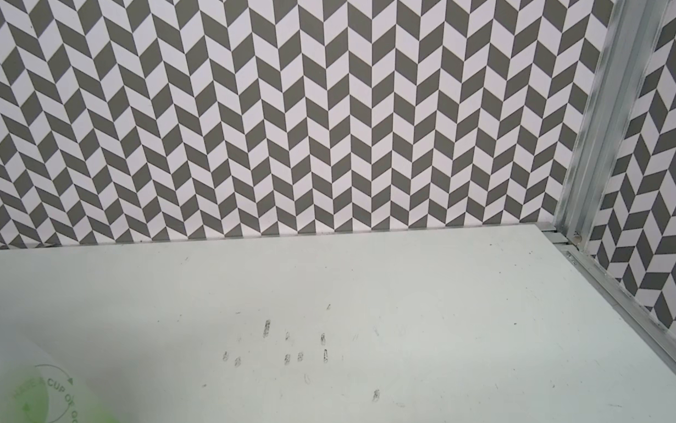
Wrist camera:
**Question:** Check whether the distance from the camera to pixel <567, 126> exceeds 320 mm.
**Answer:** yes

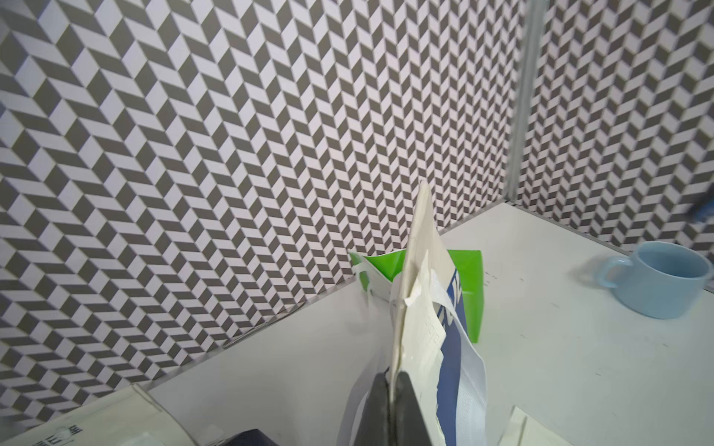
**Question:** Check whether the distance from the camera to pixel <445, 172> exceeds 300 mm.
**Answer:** yes

